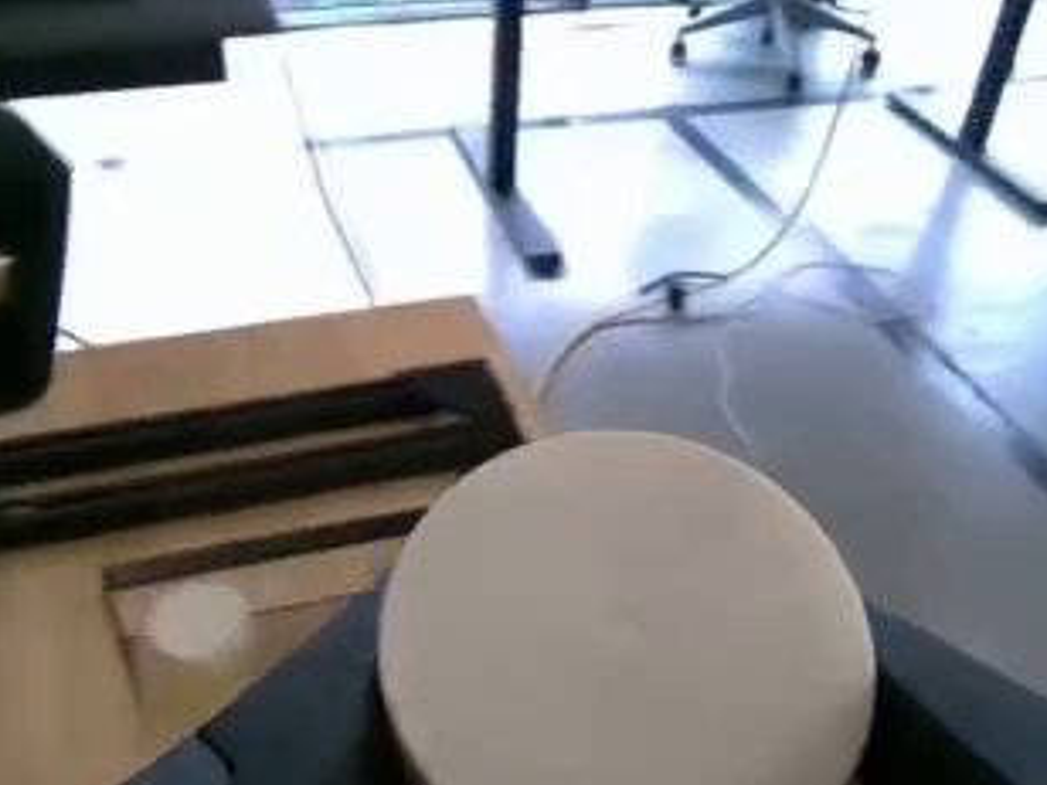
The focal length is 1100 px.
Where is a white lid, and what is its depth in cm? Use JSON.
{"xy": [630, 654], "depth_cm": 8.3}
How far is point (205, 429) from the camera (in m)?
0.655
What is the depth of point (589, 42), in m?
3.570
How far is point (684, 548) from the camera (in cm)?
8.8
